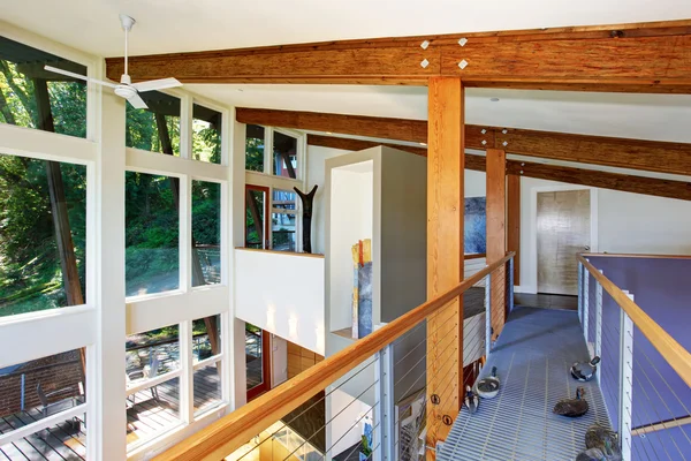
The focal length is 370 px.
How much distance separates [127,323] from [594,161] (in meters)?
6.59

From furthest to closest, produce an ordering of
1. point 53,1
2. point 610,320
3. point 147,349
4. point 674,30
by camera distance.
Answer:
point 147,349 → point 610,320 → point 53,1 → point 674,30

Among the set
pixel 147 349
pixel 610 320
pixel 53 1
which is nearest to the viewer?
pixel 53 1

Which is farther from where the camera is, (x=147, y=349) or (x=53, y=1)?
(x=147, y=349)

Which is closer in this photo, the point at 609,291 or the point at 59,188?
the point at 609,291

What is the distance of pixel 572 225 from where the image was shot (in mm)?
7297

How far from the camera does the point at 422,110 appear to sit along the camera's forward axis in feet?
15.2

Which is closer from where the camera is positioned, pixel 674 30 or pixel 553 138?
pixel 674 30

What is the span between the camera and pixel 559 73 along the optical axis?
2.42 metres

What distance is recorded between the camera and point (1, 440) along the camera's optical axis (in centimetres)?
426

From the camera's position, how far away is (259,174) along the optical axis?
7.78 m

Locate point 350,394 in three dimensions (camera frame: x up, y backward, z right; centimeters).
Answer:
(-202, -459, 6)

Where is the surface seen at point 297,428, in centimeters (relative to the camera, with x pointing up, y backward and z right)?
(-402, -758, -97)

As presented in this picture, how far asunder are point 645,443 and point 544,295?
11.6ft

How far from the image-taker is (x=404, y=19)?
2541 millimetres

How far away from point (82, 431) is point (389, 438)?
527 centimetres

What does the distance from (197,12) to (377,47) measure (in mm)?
1471

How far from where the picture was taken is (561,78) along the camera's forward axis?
95.6 inches

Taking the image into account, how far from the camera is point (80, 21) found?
3.53 metres

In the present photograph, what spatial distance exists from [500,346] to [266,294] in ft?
12.3

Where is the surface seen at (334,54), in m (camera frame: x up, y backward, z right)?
(1.52, -3.21, -0.09)

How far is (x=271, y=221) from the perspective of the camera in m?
8.10

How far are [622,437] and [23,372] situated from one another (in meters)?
5.89
